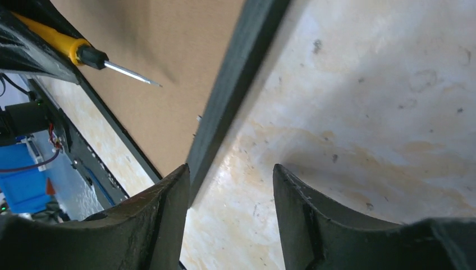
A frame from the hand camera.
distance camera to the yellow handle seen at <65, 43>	17.0 cm
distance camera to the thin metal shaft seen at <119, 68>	17.7 cm
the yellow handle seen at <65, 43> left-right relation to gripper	left
